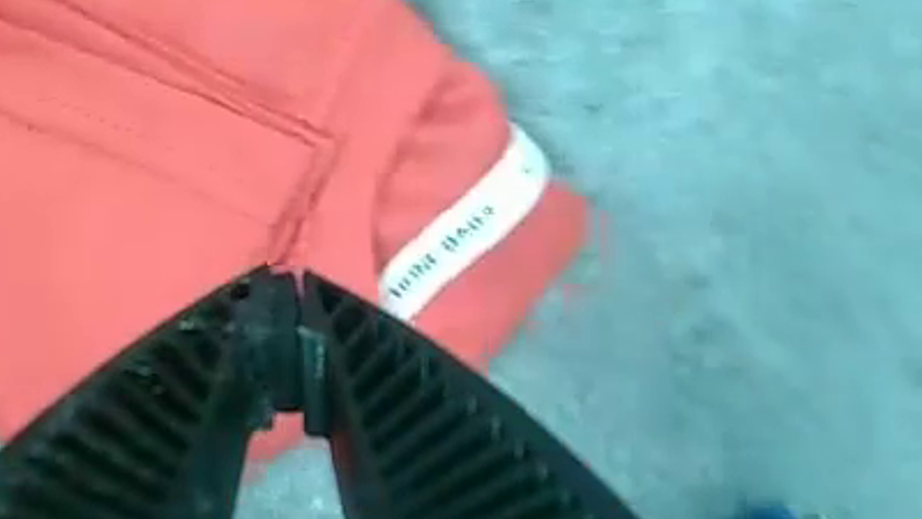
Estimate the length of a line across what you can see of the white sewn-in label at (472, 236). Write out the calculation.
Physical size ≈ 1.2 cm
Opposite edges: (445, 211), (488, 250)
Apparent size = √((488 - 445)² + (250 - 211)²) = 58 px
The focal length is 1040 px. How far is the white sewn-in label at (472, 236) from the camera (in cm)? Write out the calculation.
Distance = focal length × physical size / apparent size = 1040 × 1.2 / 58 = 21.5 cm
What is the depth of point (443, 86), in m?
0.20
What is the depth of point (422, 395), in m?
0.11
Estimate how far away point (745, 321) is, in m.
0.25
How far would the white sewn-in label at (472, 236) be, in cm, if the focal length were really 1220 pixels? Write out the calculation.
Distance = focal length × physical size / apparent size = 1220 × 1.2 / 58 = 25.2 cm
